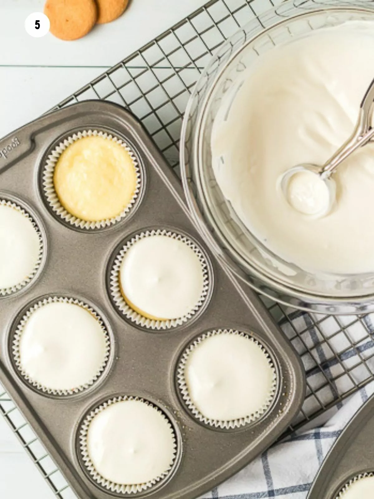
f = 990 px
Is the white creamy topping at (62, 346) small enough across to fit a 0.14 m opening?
yes
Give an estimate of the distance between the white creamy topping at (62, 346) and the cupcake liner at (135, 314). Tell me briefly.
Estimated: 0.055 m.
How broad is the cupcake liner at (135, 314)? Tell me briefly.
Best guess: 0.068 m.
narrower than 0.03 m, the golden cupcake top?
no
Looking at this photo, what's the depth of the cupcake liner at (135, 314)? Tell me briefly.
About 0.671 m from the camera.
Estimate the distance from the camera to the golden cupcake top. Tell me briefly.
0.667 m from the camera.
